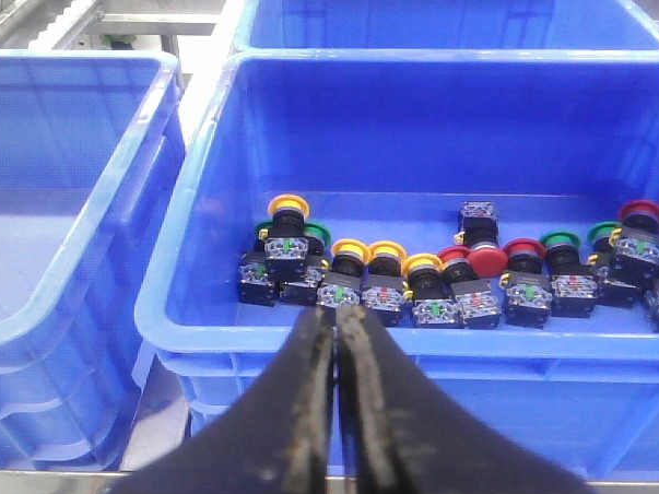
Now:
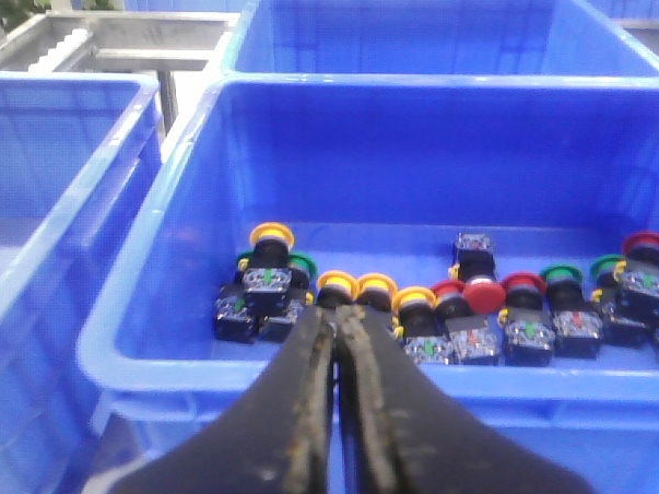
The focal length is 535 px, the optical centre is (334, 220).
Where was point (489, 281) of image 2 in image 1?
[492, 247]
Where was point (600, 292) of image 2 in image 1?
[596, 256]
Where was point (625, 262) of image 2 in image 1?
[620, 229]
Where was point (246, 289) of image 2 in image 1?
[267, 257]
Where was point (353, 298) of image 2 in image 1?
[365, 264]
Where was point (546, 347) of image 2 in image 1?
[544, 307]
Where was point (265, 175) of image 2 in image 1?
[279, 147]
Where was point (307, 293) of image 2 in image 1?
[323, 260]
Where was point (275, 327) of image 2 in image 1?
[294, 290]
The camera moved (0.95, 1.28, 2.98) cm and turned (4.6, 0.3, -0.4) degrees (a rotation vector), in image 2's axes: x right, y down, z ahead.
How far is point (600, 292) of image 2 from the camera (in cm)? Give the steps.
Same point in image 1: (596, 256)
Lens distortion: small
Without the rotation = (596, 256) rotated by (-4.6, -0.3, 0.4) degrees = (594, 301)
Disparity in y = 301 − 292 = 9 px, too small to triangulate
Estimated depth ≈ 46.0 cm
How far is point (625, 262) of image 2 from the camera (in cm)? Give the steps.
Same point in image 1: (620, 229)
Lens distortion: small
Without the rotation = (620, 229) rotated by (-4.6, -0.3, 0.4) degrees = (618, 274)
Disparity in y = 274 − 262 = 12 px
Pixels from centre = 274 − 220 = 54 px
Depth = (focal length × move down − pixels from centre × move ahead) ÷ disparity = (535 × 1.28 − 54 × 2.98) ÷ 12 = (684.8 − 160.92) ÷ 12 = 523.88 ÷ 12 = 43.7 cm
